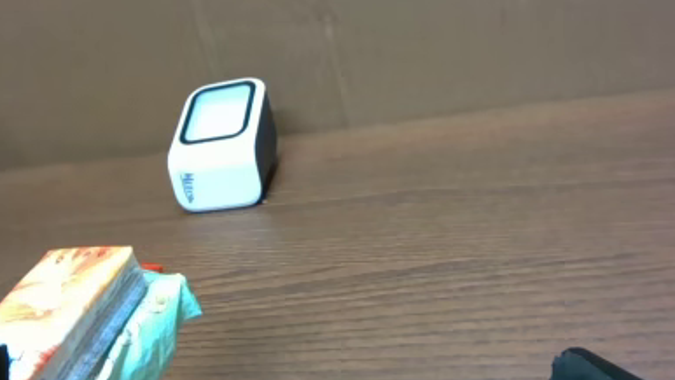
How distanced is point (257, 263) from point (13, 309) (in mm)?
239

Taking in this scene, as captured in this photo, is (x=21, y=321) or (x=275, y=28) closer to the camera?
(x=21, y=321)

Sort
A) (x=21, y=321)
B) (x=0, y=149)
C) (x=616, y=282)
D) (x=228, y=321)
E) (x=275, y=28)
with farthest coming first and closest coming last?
(x=0, y=149) > (x=275, y=28) > (x=228, y=321) > (x=616, y=282) > (x=21, y=321)

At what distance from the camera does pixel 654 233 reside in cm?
39.2

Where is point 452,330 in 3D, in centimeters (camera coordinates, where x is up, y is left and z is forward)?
(-8.3, -6.7, 35.1)

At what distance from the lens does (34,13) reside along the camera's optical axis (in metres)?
0.658

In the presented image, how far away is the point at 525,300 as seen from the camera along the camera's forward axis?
36.2cm

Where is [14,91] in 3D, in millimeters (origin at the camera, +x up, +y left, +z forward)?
(133, 440, 726)

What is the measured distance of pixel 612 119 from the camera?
0.537 metres

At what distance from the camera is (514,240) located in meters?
0.413

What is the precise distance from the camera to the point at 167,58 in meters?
0.653

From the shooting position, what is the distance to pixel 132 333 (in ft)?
0.757

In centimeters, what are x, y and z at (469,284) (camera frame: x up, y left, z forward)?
(-6.1, -8.5, 38.4)

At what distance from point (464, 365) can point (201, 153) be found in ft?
0.994

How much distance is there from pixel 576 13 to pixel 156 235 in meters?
0.445

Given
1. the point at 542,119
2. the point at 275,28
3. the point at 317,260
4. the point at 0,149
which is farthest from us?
the point at 0,149

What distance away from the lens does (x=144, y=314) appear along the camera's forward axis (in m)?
0.238

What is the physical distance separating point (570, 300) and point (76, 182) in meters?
0.577

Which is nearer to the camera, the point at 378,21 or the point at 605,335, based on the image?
the point at 605,335

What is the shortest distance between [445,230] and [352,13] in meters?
0.264

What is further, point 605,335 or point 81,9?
point 81,9

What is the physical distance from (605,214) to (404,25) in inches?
10.71

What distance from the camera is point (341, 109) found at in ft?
2.104
